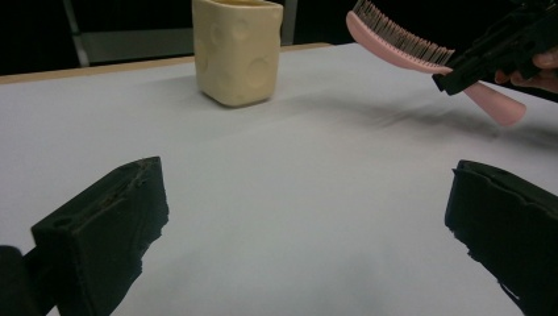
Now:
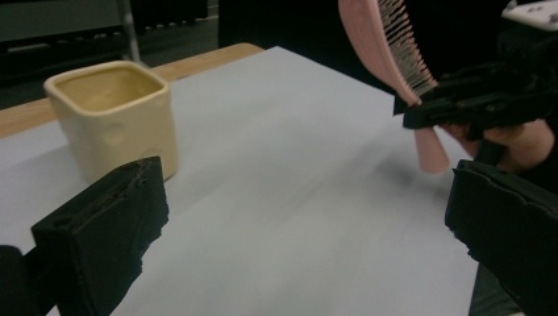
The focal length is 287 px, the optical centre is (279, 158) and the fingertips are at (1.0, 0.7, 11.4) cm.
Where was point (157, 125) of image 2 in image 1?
[269, 37]
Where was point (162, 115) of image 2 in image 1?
[274, 28]
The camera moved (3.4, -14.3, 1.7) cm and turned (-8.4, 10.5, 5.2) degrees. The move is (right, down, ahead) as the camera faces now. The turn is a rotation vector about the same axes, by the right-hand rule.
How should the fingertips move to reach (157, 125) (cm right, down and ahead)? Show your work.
Same point in image 1: (269, 37)
Lens distortion: small
Corrected for the turn = (269, 37) rotated by (8.4, -10.5, -5.2) degrees = (198, -17)
Disparity in y = -17 - 125 = -142 px
Pixels from centre = -17 - 158 = -175 px
Depth = (focal length * move down - pixels from centre * move ahead) / disparity = (287 * (-14.3) - (-175) * 1.7) / (-142) = (-4104.1 - (-297.5)) / (-142) = -3806.6 / (-142) = 26.8 cm
Right of the camera = (x - centre x) * depth / focal length = (157 - 279) * 26.8 / 287 = -11.4 cm
Down from the camera = (y - centre y) * depth / focal length = (125 - 158) * 26.8 / 287 = -3.1 cm
Offset = (right, down, depth) - fingertips = (-11.4, -3.1, 26.8) - (1.0, 0.7, 11.4) = (-12.4, -3.8, 15.4) cm
If I closed now, would that point be between the fingertips? no
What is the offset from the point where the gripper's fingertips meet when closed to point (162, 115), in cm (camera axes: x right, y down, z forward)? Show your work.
Same point in image 1: (274, 28)
Lens distortion: small
Corrected for the turn = (274, 28) rotated by (8.4, -10.5, -5.2) degrees = (203, -27)
Disparity in y = -27 - 115 = -142 px
Pixels from centre = -27 - 158 = -185 px
Depth = (focal length * move down - pixels from centre * move ahead) / disparity = (287 * (-14.3) - (-185) * 1.7) / (-142) = (-4104.1 - (-314.5)) / (-142) = -3789.6 / (-142) = 26.7 cm
Right of the camera = (x - centre x) * depth / focal length = (162 - 279) * 26.7 / 287 = -10.9 cm
Down from the camera = (y - centre y) * depth / focal length = (115 - 158) * 26.7 / 287 = -4.0 cm
Offset = (right, down, depth) - fingertips = (-10.9, -4.0, 26.7) - (1.0, 0.7, 11.4) = (-11.9, -4.7, 15.3) cm
If I closed now, would that point be between the fingertips? no
